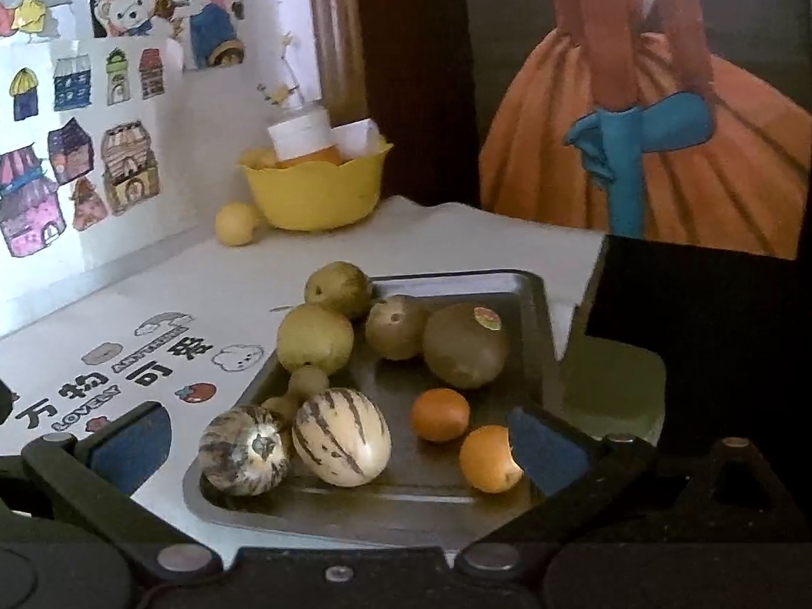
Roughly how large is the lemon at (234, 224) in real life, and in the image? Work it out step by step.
Physical size ~ 5.9 cm
Edges: (214, 224), (260, 224)
Size in the image = 260 - 214 = 46 px
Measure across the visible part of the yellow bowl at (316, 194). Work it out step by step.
Physical size ~ 16.2 cm
Edges: (255, 202), (380, 182)
Size in the image = sqrt((380 - 255)**2 + (202 - 182)**2) = 127 px
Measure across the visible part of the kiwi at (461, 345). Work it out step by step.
Physical size ~ 5.4 cm
Edges: (423, 342), (508, 350)
Size in the image = sqrt((508 - 423)**2 + (350 - 342)**2) = 85 px
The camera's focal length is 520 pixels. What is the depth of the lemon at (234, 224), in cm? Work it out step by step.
Distance from the camera = focal length * physical size / size in the image = 520 * 5.9 / 46 = 66.7 cm
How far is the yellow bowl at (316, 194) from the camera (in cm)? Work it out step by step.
Distance from the camera = focal length * physical size / size in the image = 520 * 16.2 / 127 = 66.3 cm
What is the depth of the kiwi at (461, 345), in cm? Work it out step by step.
Distance from the camera = focal length * physical size / size in the image = 520 * 5.4 / 85 = 33.0 cm
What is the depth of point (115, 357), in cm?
42.4
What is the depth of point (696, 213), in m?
0.70
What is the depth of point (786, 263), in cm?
63.1
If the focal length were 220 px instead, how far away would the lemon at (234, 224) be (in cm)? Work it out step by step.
Distance from the camera = focal length * physical size / size in the image = 220 * 5.9 / 46 = 28.2 cm
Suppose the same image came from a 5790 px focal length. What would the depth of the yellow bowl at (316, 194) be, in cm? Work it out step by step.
Distance from the camera = focal length * physical size / size in the image = 5790 * 16.2 / 127 = 738.6 cm
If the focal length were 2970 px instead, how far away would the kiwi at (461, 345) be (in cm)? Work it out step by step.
Distance from the camera = focal length * physical size / size in the image = 2970 * 5.4 / 85 = 188.7 cm
